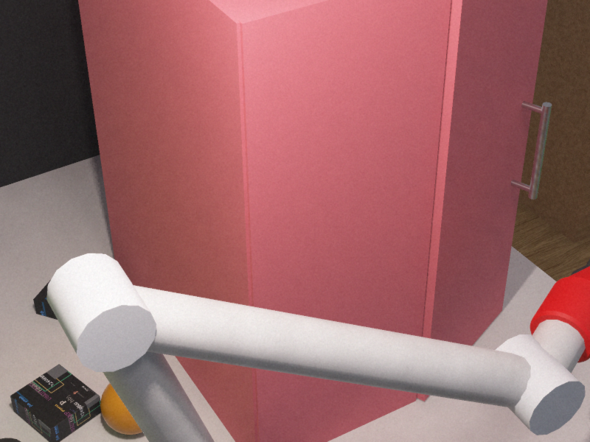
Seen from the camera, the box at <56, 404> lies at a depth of 4.5 ft.
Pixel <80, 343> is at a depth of 2.9 ft.
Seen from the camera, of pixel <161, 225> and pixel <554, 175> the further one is pixel <554, 175>.
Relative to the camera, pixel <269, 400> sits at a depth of 4.1 ft.
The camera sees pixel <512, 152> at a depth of 4.4 ft.
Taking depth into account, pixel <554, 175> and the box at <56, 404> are 6.4 ft apart.
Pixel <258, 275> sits 3.7 ft from the camera.
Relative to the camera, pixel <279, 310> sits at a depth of 3.8 ft.
